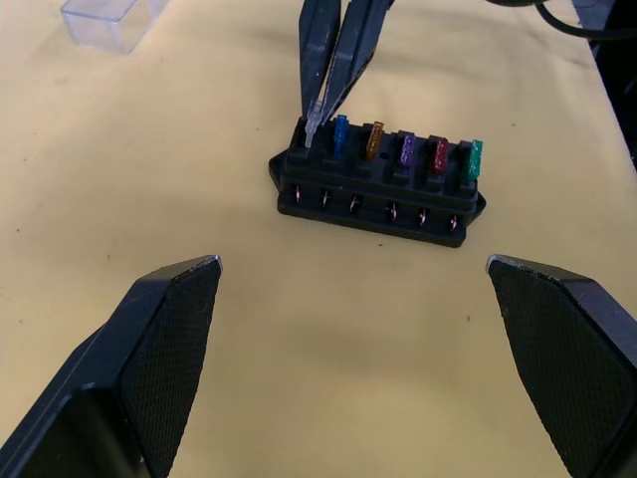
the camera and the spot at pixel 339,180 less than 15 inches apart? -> Yes.
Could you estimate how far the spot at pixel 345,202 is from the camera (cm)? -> 20.3 centimetres.
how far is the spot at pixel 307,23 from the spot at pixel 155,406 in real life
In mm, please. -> 163 millimetres.
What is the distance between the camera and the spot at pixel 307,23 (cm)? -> 17.0 centimetres.
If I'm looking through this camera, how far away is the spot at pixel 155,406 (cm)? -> 6.5 centimetres.
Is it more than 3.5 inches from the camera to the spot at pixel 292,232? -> Yes.
